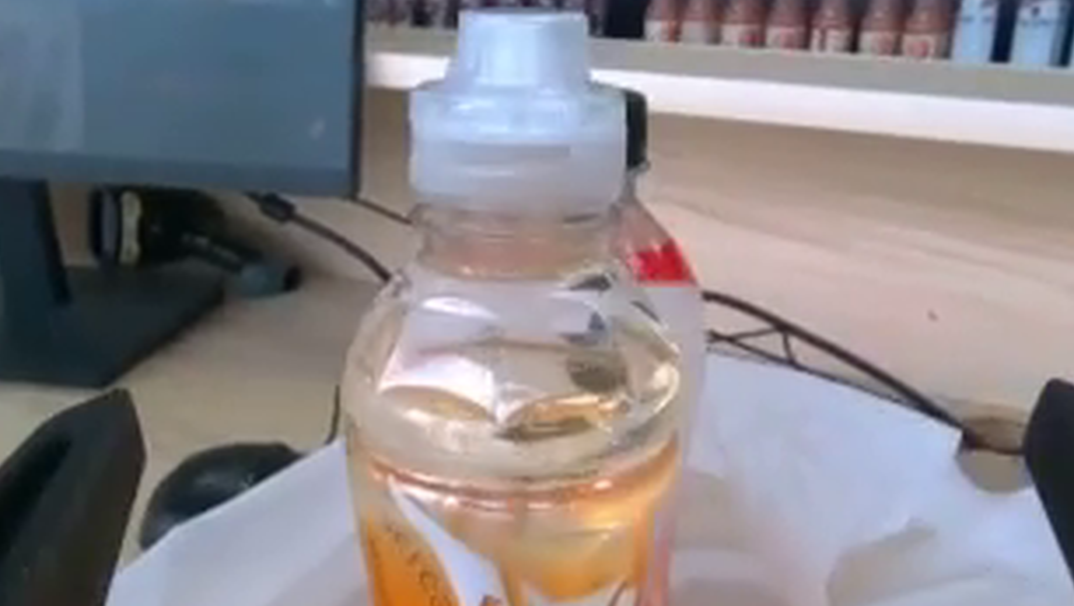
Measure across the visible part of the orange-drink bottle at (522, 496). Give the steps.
Real span ≈ 6.5 cm
Edge pixels: (352, 479), (669, 511)
Span in the image = √((669 − 352)² + (511 − 479)²) = 319 px
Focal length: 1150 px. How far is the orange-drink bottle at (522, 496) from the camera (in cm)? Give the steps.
Depth = focal length × real span / span in the image = 1150 × 6.5 / 319 = 23.4 cm
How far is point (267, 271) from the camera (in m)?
0.835
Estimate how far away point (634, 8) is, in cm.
237.2
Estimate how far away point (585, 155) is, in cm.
21.0
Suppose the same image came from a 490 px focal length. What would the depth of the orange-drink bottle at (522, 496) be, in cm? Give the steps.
Depth = focal length × real span / span in the image = 490 × 6.5 / 319 = 10.0 cm
